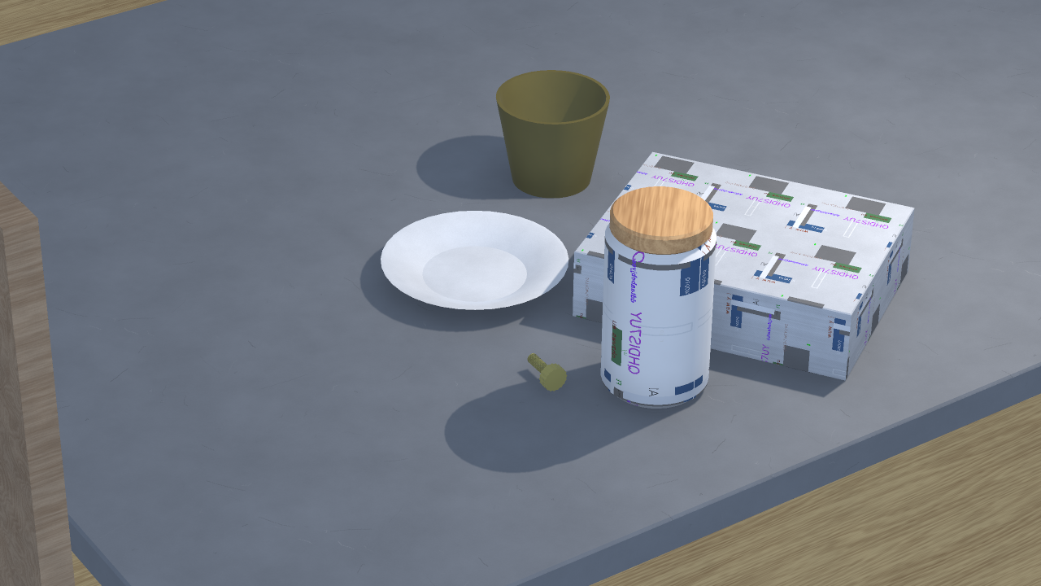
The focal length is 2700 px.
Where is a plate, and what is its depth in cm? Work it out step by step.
Position in the image: (474, 260)
Endpoints: (381, 260), (568, 260)
Apparent size = 568 - 381 = 187 px
True size ≈ 14.4 cm
Depth = focal length × true size / apparent size = 2700 × 14.4 / 187 = 207.9 cm
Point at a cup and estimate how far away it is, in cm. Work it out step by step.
Position in the image: (552, 130)
Endpoints: (553, 70), (553, 198)
Apparent size = 198 - 70 = 128 px
True size ≈ 10.9 cm
Depth = focal length × true size / apparent size = 2700 × 10.9 / 128 = 229.9 cm
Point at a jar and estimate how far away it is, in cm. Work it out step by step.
Position in the image: (658, 297)
Endpoints: (655, 408), (662, 187)
Apparent size = √((662 - 655)² + (408 - 187)²) = 221 px
True size ≈ 15.8 cm
Depth = focal length × true size / apparent size = 2700 × 15.8 / 221 = 193.0 cm
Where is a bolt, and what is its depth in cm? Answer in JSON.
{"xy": [548, 373], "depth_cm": 194.3}
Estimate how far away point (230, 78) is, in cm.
235.3
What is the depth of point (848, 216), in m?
2.051
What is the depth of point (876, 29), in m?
2.444
